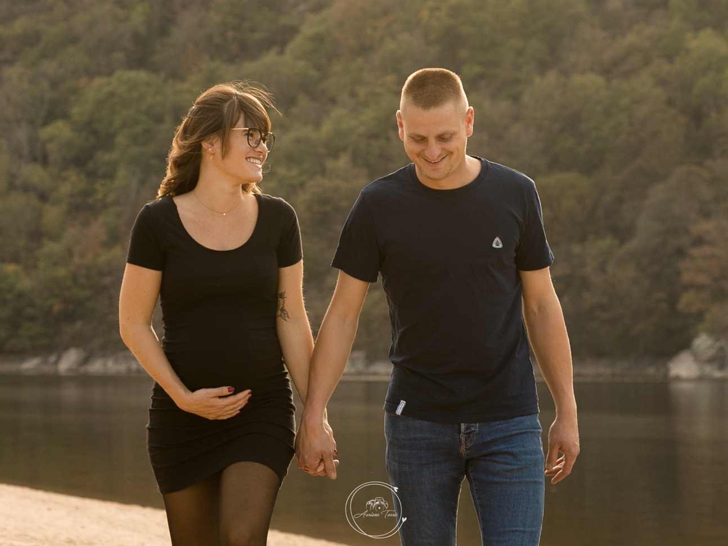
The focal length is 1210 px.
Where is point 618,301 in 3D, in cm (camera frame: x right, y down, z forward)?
(1579, 179, 7529)

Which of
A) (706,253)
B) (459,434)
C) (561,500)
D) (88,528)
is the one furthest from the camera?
(706,253)

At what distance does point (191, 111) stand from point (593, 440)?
26.8 metres

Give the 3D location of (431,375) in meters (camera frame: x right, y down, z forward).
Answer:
(0.24, 0.36, 4.24)

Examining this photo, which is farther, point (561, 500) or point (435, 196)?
point (561, 500)

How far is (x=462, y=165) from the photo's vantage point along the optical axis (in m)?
4.30

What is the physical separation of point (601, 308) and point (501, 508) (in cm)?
7340

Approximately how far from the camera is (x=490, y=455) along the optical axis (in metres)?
4.21

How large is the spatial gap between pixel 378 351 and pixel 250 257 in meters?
72.9

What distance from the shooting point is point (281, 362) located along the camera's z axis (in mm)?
4477

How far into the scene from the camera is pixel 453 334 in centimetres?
420

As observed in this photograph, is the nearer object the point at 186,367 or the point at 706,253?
the point at 186,367

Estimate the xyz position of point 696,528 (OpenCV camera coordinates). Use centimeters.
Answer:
(460, 353, 1686)

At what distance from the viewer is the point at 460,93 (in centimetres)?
431

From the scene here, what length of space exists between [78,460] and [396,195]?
2107cm

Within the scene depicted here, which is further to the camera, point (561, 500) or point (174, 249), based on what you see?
point (561, 500)

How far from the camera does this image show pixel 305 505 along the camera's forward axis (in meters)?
18.1

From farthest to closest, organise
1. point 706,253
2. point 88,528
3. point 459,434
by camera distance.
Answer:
1. point 706,253
2. point 88,528
3. point 459,434

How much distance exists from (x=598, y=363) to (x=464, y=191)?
7361cm

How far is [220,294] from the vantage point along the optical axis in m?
4.32

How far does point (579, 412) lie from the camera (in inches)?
1581

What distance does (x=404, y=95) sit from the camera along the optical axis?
14.2 feet

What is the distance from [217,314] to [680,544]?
12563 millimetres
